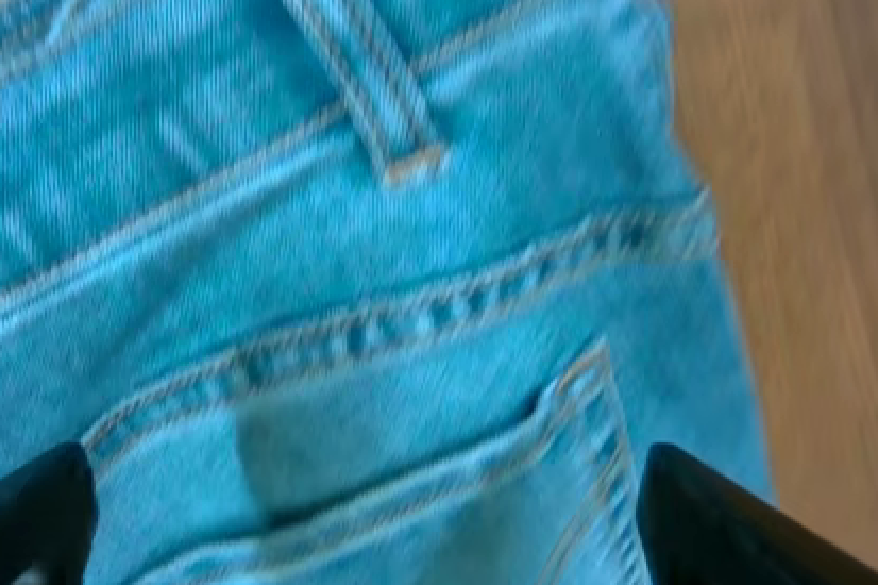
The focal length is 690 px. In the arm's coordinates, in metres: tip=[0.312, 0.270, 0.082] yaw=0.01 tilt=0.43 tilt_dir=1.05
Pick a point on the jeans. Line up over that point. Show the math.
Jeans: pixel (260, 226)
Spot straight below the gripper: (288, 326)
Gap right in the image ≈ -0.008 m
Gap up in the image ≈ 0.027 m
Image right, in the arm's axes = (cos(yaw), sin(yaw)) = (cos(0.01), sin(0.01)) = (1.000, 0.010)
Image up, in the arm's axes = (-sin(yaw), cos(yaw)) = (-0.010, 1.000)
Move = gap right × image right + gap up × image up = -0.008 × (1.000, 0.010) + 0.027 × (-0.010, 1.000) = (-0.008, 0.027) m
Target = tip + move = (0.312, 0.270) + (-0.008, 0.027) = (0.304, 0.297) m
Length of the move = √((-0.008)² + 0.027²) = 0.028 m
Lined up before moving (within 0.02 m)? 0.028 ≥ 0.02, so no
